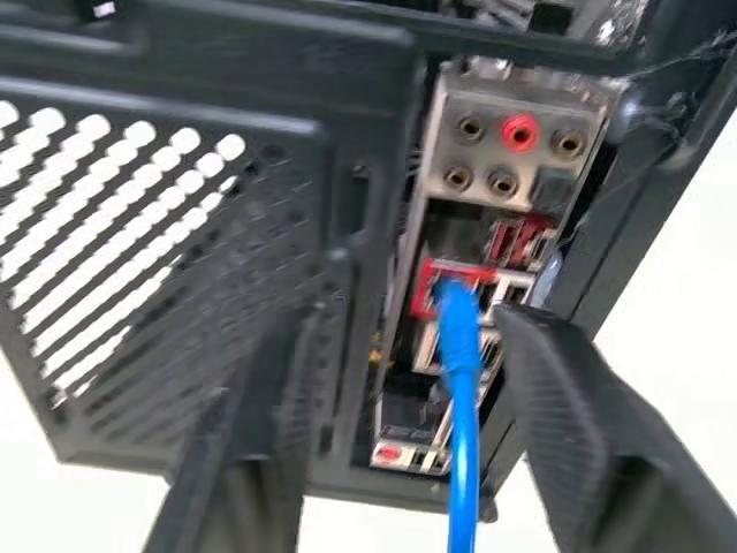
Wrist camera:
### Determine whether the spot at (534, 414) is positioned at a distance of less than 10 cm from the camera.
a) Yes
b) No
a)

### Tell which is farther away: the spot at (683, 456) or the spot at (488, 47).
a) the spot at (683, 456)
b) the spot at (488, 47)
b)

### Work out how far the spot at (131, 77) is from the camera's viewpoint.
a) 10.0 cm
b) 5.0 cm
a)

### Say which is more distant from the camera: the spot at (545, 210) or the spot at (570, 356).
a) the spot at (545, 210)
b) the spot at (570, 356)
a)

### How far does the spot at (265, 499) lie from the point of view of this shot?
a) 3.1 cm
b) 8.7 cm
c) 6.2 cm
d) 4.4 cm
c)

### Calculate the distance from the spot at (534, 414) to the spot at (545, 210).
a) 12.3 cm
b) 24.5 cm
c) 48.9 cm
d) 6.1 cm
d)

